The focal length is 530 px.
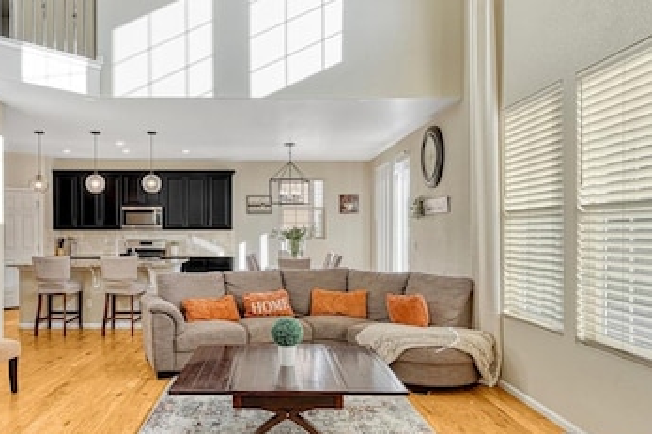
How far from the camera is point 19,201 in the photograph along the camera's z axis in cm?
895

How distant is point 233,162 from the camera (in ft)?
31.8

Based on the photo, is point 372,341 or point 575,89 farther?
point 372,341

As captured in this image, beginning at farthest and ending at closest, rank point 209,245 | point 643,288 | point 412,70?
1. point 209,245
2. point 412,70
3. point 643,288

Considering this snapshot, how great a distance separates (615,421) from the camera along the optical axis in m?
3.15

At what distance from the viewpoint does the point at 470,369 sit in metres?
4.55

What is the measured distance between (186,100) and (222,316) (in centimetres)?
221

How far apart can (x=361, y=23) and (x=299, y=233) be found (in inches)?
142

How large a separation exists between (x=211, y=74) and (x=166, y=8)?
77 centimetres

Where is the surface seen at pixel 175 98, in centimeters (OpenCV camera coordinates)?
(-152, -117, 525)

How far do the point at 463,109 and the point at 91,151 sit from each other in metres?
6.01

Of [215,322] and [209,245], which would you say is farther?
[209,245]

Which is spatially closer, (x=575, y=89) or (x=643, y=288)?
(x=643, y=288)

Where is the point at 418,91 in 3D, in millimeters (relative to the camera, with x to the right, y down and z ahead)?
(886, -1240, 5507)

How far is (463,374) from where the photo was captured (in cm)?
452

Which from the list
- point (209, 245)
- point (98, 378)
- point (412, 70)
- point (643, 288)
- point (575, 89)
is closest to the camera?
point (643, 288)

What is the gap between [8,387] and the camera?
14.0 ft

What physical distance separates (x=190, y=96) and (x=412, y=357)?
3.25 metres

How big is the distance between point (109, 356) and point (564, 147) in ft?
15.6

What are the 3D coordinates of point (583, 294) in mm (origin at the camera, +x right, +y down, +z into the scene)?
(1620, 503, 3545)

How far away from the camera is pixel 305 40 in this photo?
212 inches

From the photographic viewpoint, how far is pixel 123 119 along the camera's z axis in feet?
20.0

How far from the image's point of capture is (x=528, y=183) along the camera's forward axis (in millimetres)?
4340
